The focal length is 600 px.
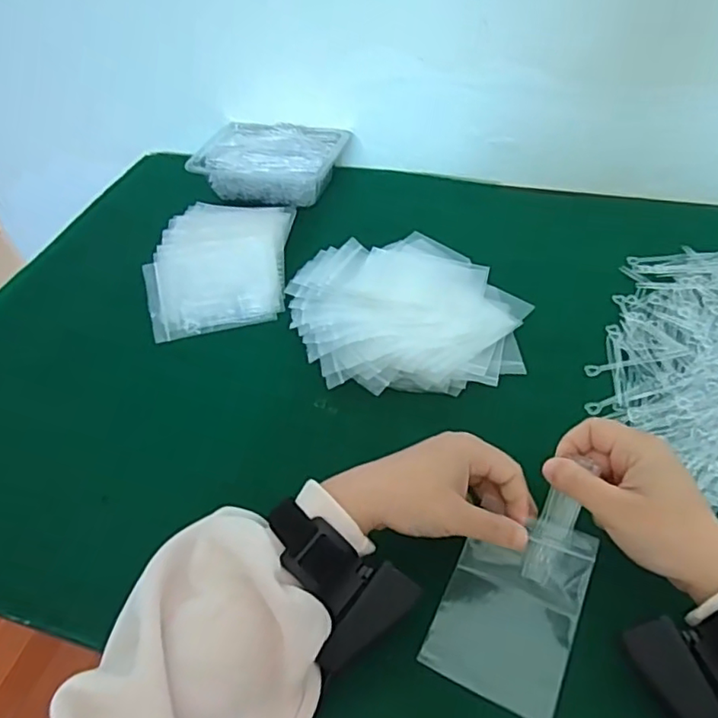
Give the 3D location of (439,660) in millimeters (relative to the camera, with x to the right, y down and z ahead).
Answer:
(50, 187, 372)

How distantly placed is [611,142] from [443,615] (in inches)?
22.22

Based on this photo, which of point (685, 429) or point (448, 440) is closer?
point (448, 440)

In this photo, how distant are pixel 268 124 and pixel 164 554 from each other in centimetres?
57.4

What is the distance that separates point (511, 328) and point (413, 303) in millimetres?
93

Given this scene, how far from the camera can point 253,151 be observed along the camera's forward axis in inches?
28.22

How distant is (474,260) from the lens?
63.0cm

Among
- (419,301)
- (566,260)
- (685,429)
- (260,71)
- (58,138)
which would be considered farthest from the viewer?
(58,138)

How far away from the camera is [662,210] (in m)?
0.684

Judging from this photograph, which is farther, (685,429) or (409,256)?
(409,256)

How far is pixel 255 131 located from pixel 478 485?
545 millimetres

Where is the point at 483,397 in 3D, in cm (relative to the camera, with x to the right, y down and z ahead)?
(10.6, 3.2, 50.9)

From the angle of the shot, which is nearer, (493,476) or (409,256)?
(493,476)

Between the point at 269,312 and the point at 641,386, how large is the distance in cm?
34.2

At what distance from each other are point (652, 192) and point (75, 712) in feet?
2.390

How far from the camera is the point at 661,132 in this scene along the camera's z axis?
2.179ft

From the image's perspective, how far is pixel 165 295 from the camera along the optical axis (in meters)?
0.590

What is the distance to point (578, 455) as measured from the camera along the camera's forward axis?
39.1 cm

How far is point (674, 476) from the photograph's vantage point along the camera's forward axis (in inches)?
13.78

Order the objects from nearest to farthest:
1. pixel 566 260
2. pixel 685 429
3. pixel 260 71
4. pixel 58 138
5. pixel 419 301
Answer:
pixel 685 429, pixel 419 301, pixel 566 260, pixel 260 71, pixel 58 138

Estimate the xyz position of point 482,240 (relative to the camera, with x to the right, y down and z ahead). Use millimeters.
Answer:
(137, -132, 661)

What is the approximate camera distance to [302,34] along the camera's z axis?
775 millimetres

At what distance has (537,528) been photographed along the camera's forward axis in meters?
0.403
